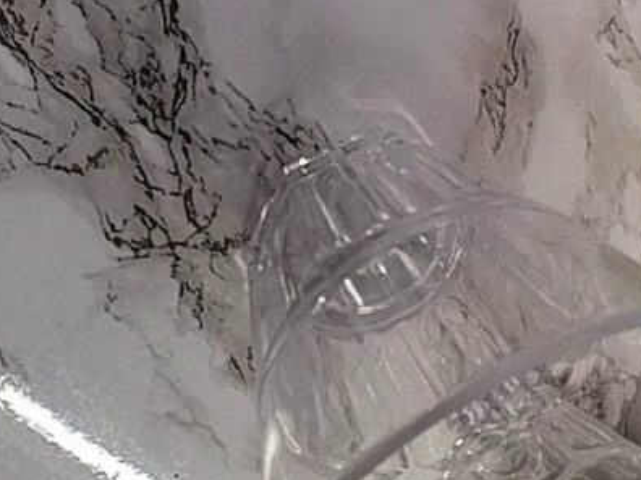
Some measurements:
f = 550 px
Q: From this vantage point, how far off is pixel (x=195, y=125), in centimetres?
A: Around 13.3 centimetres.
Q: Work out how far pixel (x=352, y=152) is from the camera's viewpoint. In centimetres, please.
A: About 14.9 centimetres from the camera.
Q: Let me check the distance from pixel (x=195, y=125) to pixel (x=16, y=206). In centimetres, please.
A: ~5.0 centimetres
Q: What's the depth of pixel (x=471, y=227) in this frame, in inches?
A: 6.5 inches.
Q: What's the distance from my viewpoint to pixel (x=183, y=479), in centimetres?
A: The camera is 16.3 centimetres from pixel (x=183, y=479).
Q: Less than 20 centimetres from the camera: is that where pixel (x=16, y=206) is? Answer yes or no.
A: Yes
